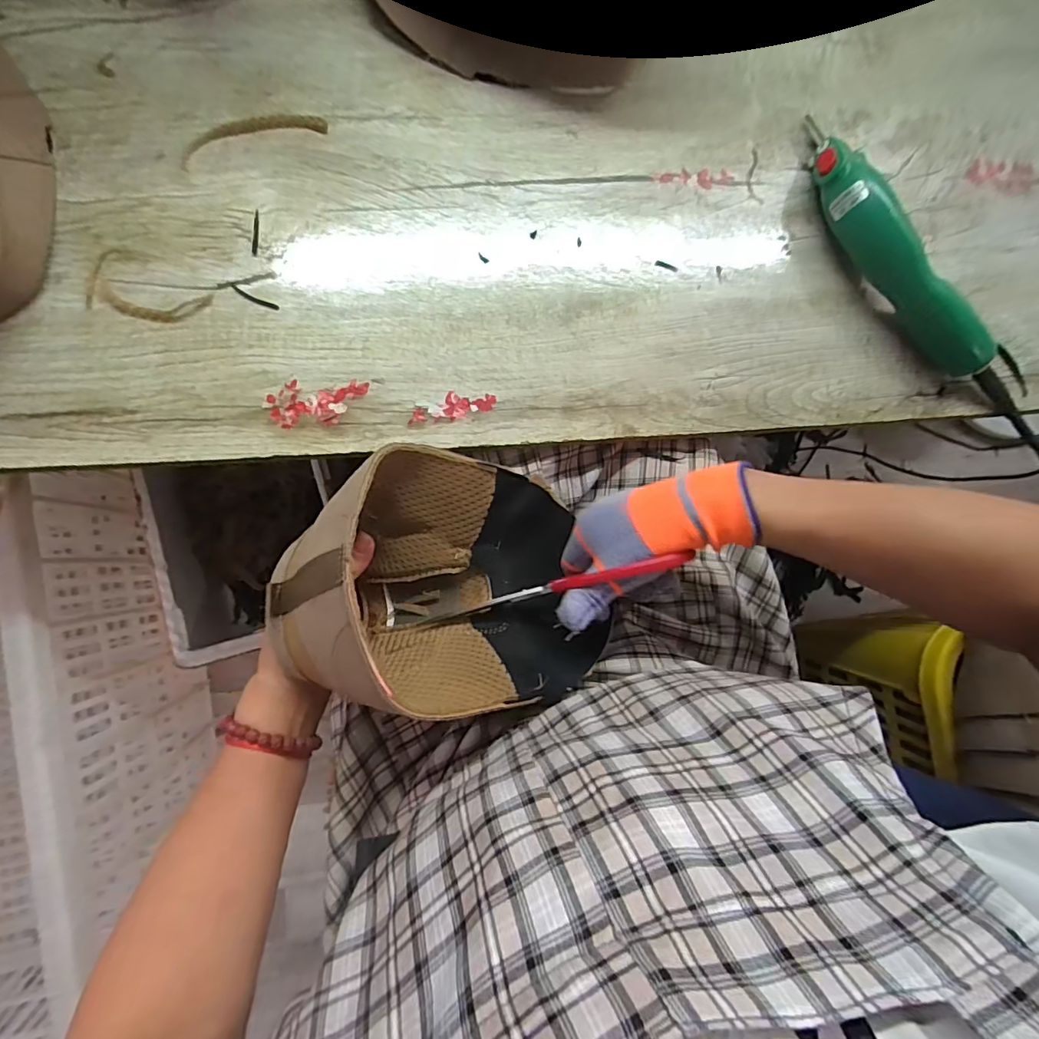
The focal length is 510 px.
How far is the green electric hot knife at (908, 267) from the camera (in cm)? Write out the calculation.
Opposite edges: (805, 119), (978, 373)
True size across the line of sight ≈ 24.9 cm
Size in the image = √((978 - 805)² + (373 - 119)²) = 307 px
Depth = focal length × true size / size in the image = 510 × 24.9 / 307 = 41.4 cm
